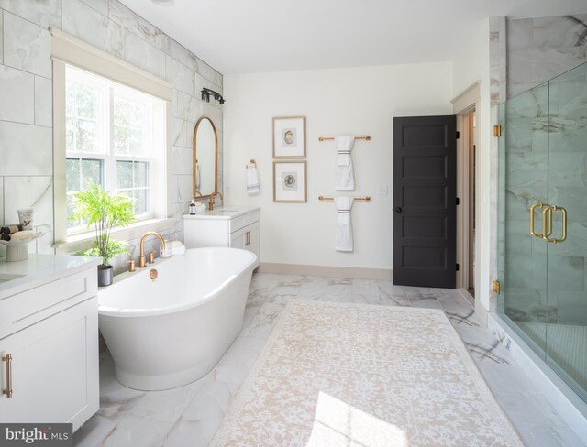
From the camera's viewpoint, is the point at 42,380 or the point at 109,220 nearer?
the point at 42,380

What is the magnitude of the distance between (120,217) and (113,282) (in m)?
0.44

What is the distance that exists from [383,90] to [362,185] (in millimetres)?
1180

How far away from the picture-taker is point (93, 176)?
9.46 feet

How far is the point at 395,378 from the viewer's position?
2.37 m

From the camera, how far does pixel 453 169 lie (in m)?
4.29

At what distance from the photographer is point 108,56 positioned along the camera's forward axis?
2.79 m

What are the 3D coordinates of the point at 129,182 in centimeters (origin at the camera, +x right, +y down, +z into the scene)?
(-144, -36, 335)

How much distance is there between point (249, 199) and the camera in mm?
5121

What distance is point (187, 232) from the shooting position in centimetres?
399

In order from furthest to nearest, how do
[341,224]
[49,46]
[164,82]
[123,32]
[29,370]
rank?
[341,224] → [164,82] → [123,32] → [49,46] → [29,370]

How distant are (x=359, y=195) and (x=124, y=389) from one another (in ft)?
11.1

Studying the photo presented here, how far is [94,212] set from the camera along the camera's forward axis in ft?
8.04

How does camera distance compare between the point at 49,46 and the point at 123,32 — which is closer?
the point at 49,46

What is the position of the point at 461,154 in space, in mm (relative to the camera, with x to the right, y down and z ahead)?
(1890, -778, 4281)

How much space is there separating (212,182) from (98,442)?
10.9 ft

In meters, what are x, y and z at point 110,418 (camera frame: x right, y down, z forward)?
(-0.95, 1.01, 1.98)

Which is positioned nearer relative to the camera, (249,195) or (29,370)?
(29,370)

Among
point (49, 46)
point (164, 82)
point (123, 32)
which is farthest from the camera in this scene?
point (164, 82)

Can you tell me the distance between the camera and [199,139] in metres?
4.34

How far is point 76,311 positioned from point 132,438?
663 millimetres

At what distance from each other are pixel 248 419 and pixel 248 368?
546 mm

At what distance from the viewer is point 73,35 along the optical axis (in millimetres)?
2490
